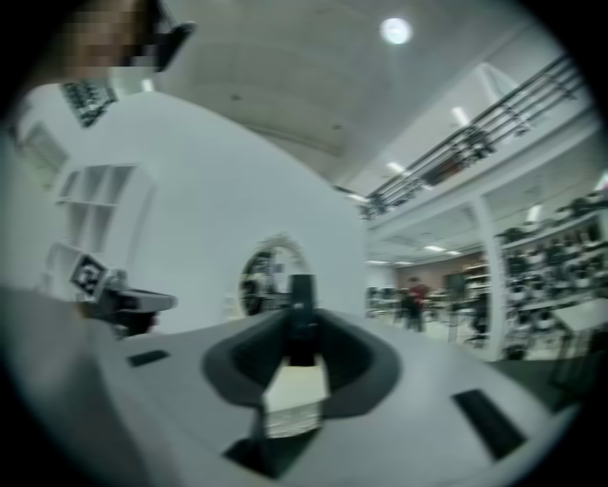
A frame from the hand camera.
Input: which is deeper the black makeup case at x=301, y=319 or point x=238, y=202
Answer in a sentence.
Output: That would be point x=238, y=202.
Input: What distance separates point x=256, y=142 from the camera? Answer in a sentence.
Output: Point x=256, y=142 sits about 115.4 cm away.
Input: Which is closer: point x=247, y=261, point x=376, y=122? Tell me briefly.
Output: Looks like point x=247, y=261.
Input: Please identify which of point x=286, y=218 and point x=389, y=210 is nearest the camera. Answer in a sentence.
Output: Point x=286, y=218 is in front.
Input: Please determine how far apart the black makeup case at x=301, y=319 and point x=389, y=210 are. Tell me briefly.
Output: About 357.3 cm.
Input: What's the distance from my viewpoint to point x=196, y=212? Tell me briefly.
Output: Roughly 83.1 cm from the viewpoint.
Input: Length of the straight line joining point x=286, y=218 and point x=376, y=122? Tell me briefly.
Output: 414.9 cm or so.
